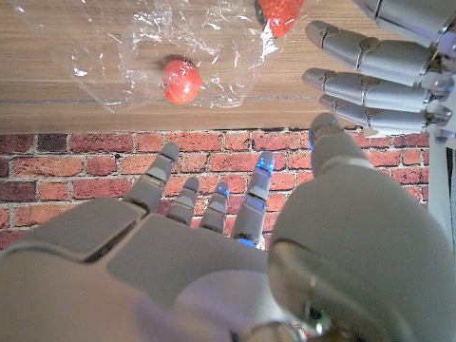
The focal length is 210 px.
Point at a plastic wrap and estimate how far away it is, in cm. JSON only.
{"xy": [115, 38], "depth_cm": 26.3}
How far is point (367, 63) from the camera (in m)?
0.151
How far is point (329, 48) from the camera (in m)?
0.171
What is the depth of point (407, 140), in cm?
84.3
